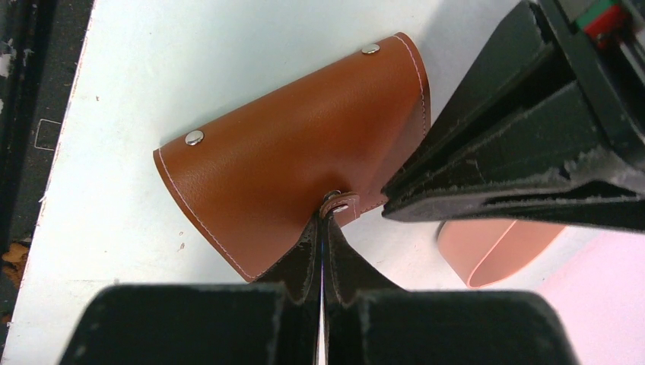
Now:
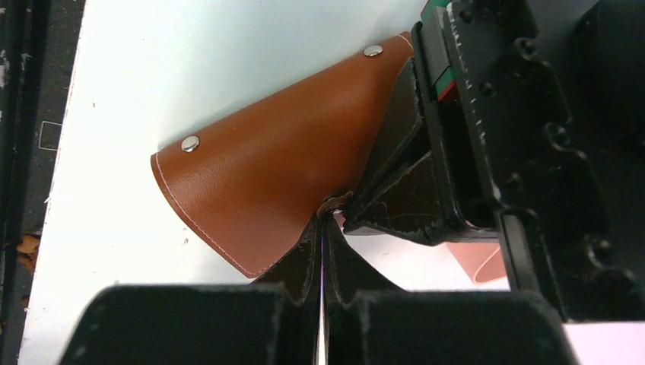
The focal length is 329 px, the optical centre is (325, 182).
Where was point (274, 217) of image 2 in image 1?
[276, 215]
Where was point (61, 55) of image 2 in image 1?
[65, 49]
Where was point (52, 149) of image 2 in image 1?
[49, 149]
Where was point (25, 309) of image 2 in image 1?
[8, 324]
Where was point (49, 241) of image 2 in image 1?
[40, 247]
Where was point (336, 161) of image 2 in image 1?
[336, 157]
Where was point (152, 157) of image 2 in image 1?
[155, 152]
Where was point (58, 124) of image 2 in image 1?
[56, 122]
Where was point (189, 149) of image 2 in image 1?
[193, 142]
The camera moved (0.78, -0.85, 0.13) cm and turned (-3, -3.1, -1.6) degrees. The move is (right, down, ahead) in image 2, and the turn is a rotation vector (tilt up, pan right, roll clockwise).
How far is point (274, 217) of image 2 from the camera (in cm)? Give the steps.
In image 1: (276, 215)
Lens distortion: small
Corrected for the turn = (276, 215) rotated by (3, 3.1, 1.6) degrees = (294, 196)
Disparity in y = 196 - 217 = -21 px
Pixels from centre = 196 - 182 = 14 px
Depth = (focal length * move down - pixels from centre * move ahead) / disparity = (329 * (-0.85) - 14 * 0.13) / (-21) = (-279.65 - 1.82) / (-21) = -281.47 / (-21) = 13.4 cm
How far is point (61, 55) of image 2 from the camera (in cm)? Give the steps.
In image 1: (65, 49)
Lens distortion: small
Corrected for the turn = (65, 49) rotated by (3, 3.1, 1.6) degrees = (91, 27)
Disparity in x = 91 - 61 = 30 px
Pixels from centre = 91 - 325 = -234 px
Depth = (focal length * move right - pixels from centre * move ahead) / disparity = (329 * 0.78 - (-234) * 0.13) / 30 = (256.62 - (-30.42)) / 30 = 287.04 / 30 = 9.6 cm
